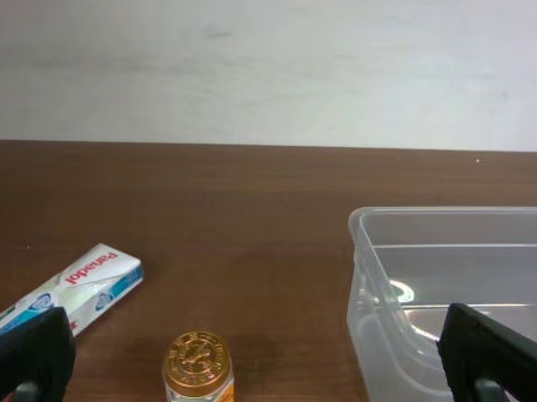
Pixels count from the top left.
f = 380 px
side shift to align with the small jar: 0.04 m to the left
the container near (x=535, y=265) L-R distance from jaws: 0.23 m to the right
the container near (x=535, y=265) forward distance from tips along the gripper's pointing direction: 0.19 m
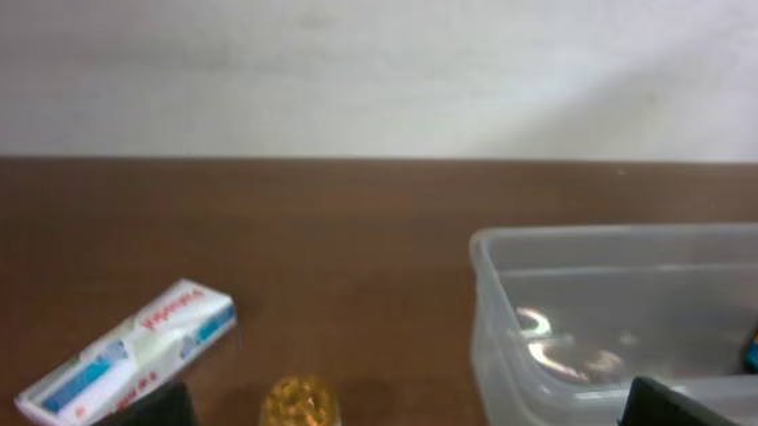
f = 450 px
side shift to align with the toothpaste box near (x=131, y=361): 0.17 m to the left
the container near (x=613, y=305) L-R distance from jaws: 0.15 m to the right
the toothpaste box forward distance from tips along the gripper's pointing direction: 0.14 m
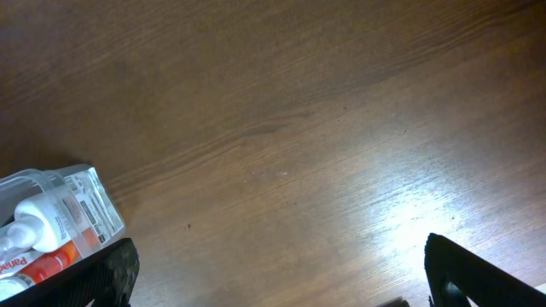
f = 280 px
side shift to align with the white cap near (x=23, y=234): 0.24 m to the left
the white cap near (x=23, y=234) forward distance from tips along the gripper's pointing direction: 0.14 m
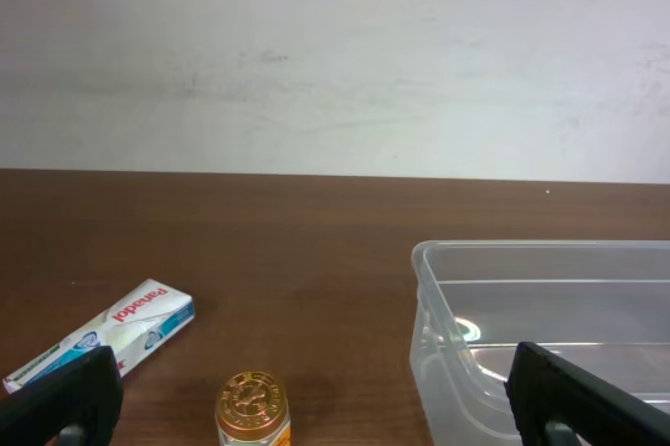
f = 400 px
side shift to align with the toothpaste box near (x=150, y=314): 0.13 m to the left
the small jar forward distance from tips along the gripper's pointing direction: 0.08 m
